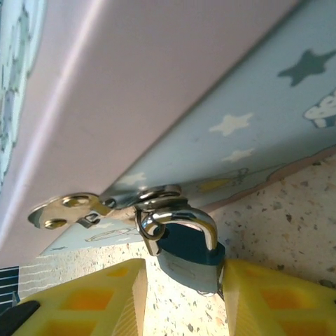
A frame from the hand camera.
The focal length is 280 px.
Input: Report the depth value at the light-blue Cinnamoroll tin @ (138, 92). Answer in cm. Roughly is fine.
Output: 4 centimeters
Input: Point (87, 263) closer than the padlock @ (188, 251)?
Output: No
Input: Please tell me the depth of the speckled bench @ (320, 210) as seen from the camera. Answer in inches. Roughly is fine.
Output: 3 inches
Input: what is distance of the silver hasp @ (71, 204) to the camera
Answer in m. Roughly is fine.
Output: 0.06 meters
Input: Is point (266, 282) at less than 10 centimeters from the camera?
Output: Yes
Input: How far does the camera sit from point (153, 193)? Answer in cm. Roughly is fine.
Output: 7 centimeters
